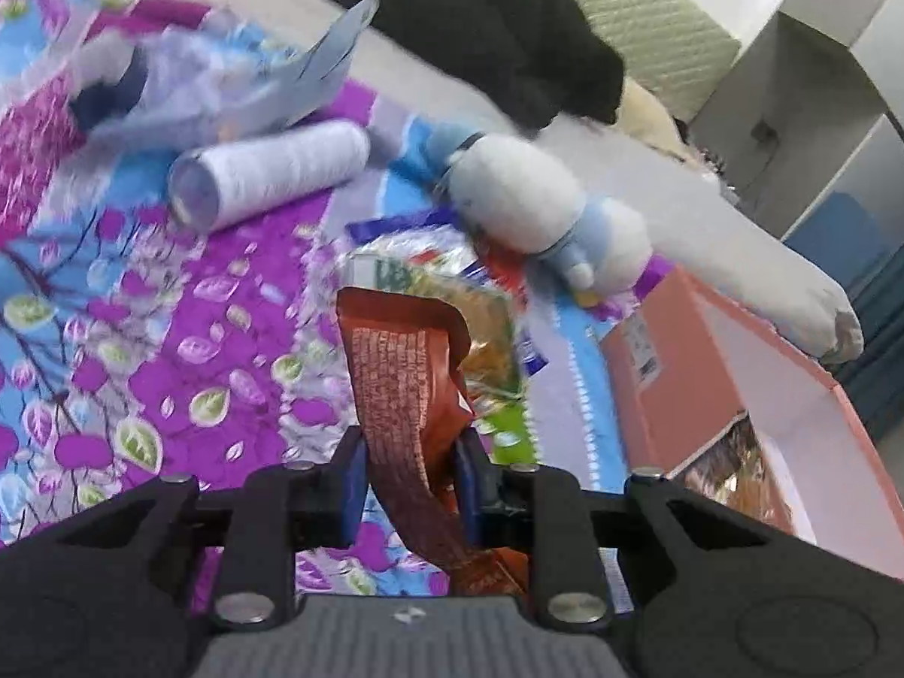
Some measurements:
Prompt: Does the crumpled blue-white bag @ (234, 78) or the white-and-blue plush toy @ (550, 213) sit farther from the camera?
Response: My answer is the white-and-blue plush toy.

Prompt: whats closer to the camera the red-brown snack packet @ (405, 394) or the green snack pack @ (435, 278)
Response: It's the red-brown snack packet.

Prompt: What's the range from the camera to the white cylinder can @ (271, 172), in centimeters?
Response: I'd estimate 38.8 cm.

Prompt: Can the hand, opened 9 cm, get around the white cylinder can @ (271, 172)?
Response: yep

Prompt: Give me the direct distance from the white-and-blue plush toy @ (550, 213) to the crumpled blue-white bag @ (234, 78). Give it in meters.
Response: They're about 0.307 m apart.

